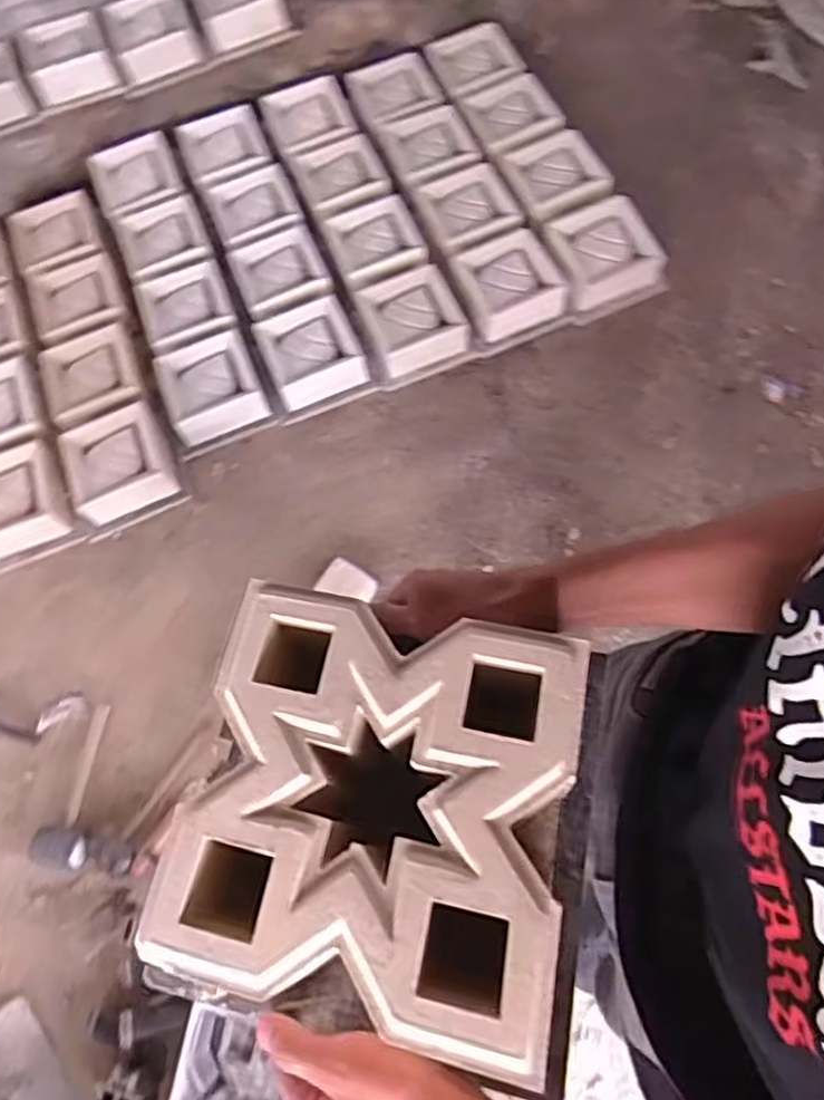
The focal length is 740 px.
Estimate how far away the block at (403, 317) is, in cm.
178.8
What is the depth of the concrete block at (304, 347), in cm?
177.8
